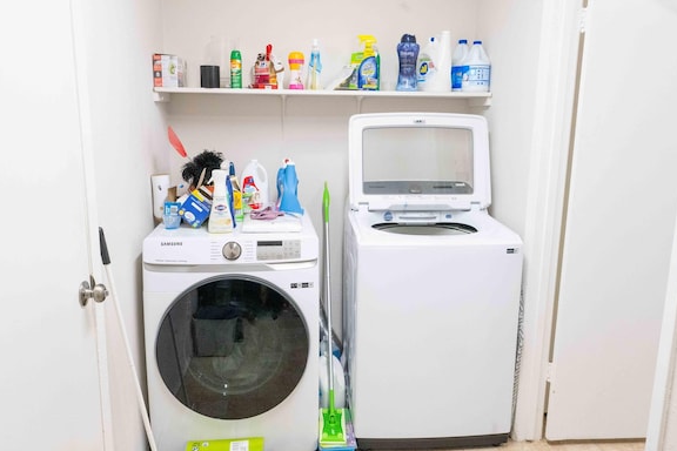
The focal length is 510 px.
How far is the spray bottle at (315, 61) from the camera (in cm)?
235.9
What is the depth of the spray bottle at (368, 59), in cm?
235.7
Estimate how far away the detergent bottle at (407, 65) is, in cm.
236.3
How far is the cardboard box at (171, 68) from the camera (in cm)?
219.1
